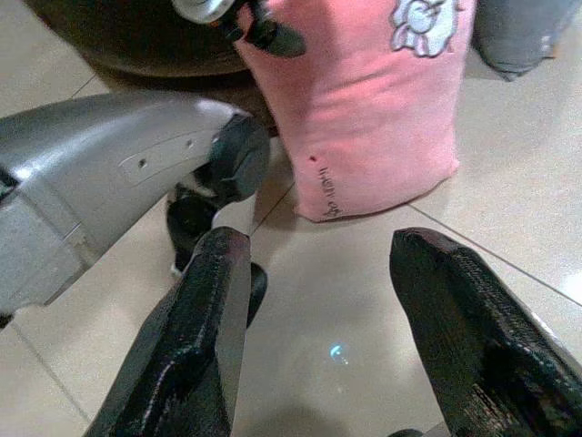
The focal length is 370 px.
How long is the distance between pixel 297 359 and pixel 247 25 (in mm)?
450

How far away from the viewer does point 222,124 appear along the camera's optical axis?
31.9cm

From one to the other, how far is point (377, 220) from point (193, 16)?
43.5cm

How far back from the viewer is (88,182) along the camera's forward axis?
21.3 centimetres

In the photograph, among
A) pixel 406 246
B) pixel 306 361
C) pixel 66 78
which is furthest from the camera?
pixel 66 78

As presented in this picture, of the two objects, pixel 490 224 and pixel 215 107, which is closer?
pixel 215 107

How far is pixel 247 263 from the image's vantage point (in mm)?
96

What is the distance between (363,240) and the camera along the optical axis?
1.940 ft

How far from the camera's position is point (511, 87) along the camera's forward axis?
64.3 cm

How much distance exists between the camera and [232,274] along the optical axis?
75 millimetres

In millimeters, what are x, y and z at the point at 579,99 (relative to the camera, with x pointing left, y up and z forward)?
(-487, 193, 615)

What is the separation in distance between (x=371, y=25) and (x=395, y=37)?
1.12 inches

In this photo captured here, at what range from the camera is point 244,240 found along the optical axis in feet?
0.304

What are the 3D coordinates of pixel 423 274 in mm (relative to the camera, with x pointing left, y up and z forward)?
(-30, -13, 83)

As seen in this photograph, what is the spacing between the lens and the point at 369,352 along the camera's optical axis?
528 millimetres

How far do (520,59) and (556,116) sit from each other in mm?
119

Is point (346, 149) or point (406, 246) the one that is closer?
point (406, 246)

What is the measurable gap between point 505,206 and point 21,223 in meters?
0.607

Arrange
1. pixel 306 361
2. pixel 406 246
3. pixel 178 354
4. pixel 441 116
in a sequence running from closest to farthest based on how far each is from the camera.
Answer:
pixel 178 354 < pixel 406 246 < pixel 441 116 < pixel 306 361

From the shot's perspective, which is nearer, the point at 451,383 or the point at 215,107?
the point at 451,383

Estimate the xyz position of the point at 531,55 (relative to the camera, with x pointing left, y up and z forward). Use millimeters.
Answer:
(-415, 272, 628)

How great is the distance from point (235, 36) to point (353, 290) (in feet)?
1.345

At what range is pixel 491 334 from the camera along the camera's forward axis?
0.199 ft
